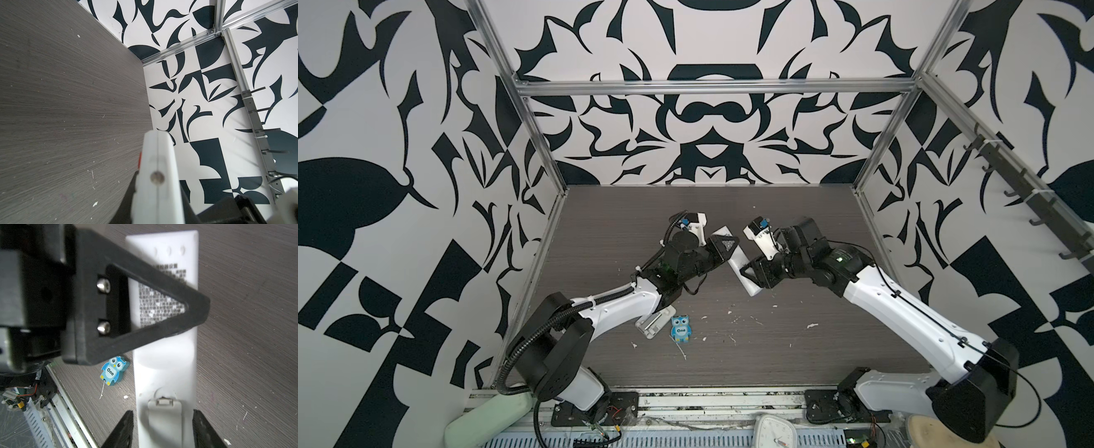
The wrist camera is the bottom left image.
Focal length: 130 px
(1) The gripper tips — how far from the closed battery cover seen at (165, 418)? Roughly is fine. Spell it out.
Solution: three millimetres
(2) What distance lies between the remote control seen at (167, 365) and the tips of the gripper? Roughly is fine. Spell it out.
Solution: thirty-five millimetres
